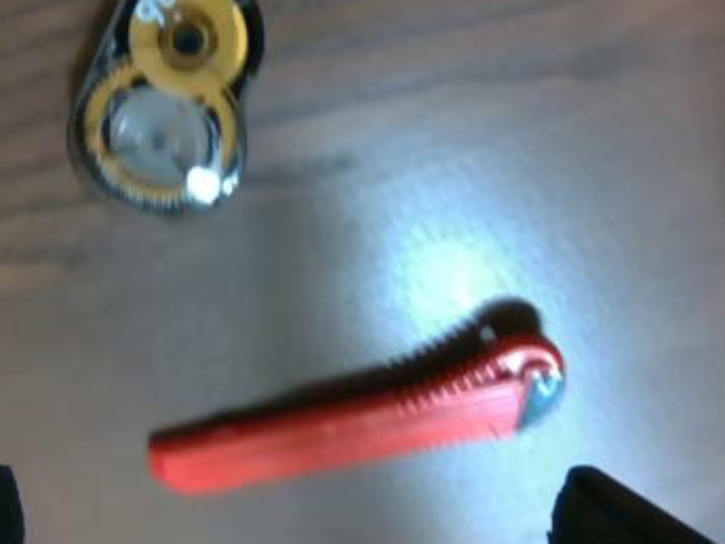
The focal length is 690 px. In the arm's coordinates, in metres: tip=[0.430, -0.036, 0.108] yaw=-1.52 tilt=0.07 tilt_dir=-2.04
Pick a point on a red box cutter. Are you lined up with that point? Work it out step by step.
Red box cutter: pixel (483, 399)
Where the gripper would land: (253, 180)
Gap right in the picture ≈ 0.076 m
Gap up in the picture ≈ -0.073 m
Picture right, in the arm's axes = (cos(yaw), sin(yaw)) = (cos(-1.52), sin(-1.52)) = (0.051, -0.999)
Picture up, in the arm's axes = (-sin(yaw), cos(yaw)) = (0.999, 0.051)
Move = gap right × picture right + gap up × picture up = 0.076 × (0.051, -0.999) + (-0.073) × (0.999, 0.051) = (-0.069, -0.080) m
New position = tip + move = (0.430, -0.036) + (-0.069, -0.080) = (0.361, -0.116) m
Distance to move = √((-0.069)² + (-0.080)²) = 0.106 m
Lined up (within 0.02 m)? 0.106 ≥ 0.02, so no
